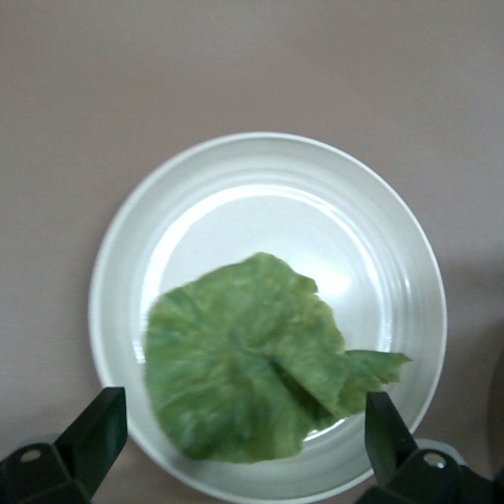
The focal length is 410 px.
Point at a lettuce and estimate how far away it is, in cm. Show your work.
Location: (242, 362)
Edge pixels: (157, 420), (329, 309)
Span in the image = sqrt((329 - 157)^2 + (420 - 309)^2) = 205 px
True span ≈ 10.7 cm
Distance = focal length * true span / span in the image = 410 * 10.7 / 205 = 21.4 cm
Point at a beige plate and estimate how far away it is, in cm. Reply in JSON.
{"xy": [249, 188], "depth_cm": 24.4}
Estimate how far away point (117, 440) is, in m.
0.143
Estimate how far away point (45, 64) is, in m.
0.235
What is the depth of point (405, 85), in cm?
30.6
